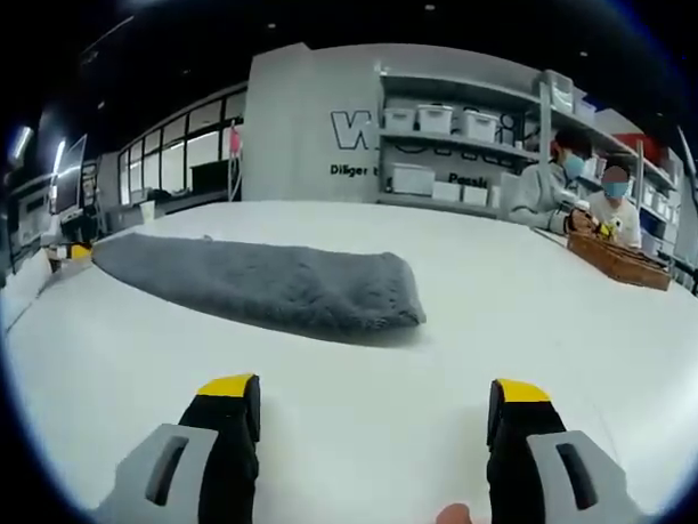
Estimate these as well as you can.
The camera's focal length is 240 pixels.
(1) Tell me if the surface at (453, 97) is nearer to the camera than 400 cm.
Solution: Yes
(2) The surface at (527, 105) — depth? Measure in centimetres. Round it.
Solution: 145 cm
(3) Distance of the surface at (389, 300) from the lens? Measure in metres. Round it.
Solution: 0.20 m
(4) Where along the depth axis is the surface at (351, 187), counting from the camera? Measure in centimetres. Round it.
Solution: 262 cm
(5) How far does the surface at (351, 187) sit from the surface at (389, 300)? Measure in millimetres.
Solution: 2571 mm
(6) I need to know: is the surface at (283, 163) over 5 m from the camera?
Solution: No
